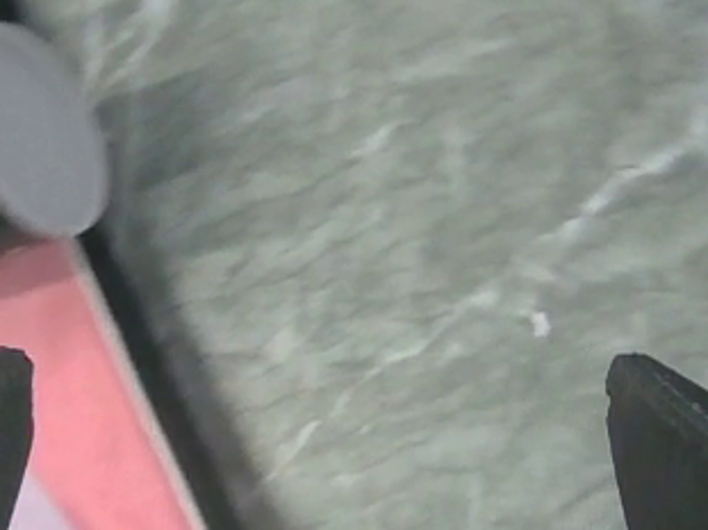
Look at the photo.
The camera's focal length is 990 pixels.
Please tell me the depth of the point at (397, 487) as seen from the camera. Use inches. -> roughly 12.9 inches
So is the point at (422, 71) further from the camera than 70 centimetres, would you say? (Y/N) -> N
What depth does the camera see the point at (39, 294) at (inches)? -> roughly 13.6 inches
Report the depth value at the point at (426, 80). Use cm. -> roughly 34.3 centimetres
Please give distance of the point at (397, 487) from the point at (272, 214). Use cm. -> roughly 10.4 centimetres
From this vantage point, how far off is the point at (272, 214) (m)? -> roughly 0.352 metres
